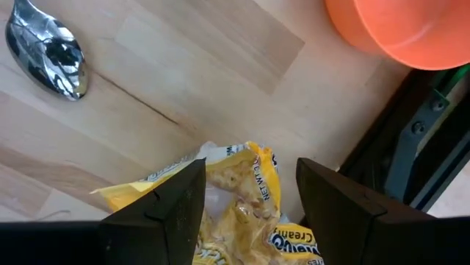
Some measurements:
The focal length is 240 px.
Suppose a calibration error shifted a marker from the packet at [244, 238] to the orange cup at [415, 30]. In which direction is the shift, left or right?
right
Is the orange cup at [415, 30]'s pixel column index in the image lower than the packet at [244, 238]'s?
no
